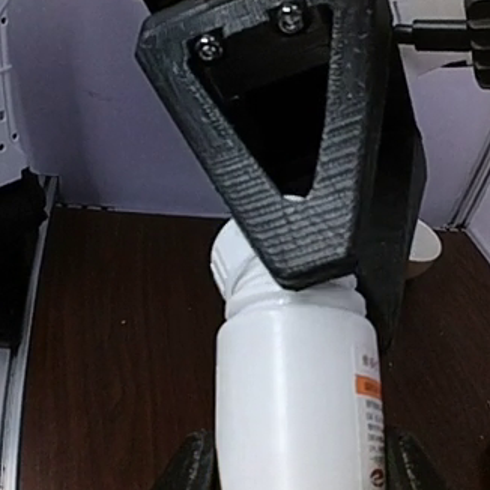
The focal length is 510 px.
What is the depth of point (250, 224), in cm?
9.3
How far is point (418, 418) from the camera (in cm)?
52.0
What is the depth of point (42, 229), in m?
0.610
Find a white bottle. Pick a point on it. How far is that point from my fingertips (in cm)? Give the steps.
Where the fingertips would meet: at (301, 457), depth ≈ 9.2 cm
White bottle: at (301, 450), depth ≈ 7.5 cm
Ahead = object depth - fingertip depth = 7.5 - 9.2 = -1.7 cm
Right of the fingertips ≈ 0.0 cm
Down from the fingertips ≈ -1.1 cm
Straight-line distance = sqrt(ahead^2 + right^2 + down^2) = sqrt((-1.7)^2 + 0.0^2 + (-1.1)^2) = 2.0 cm
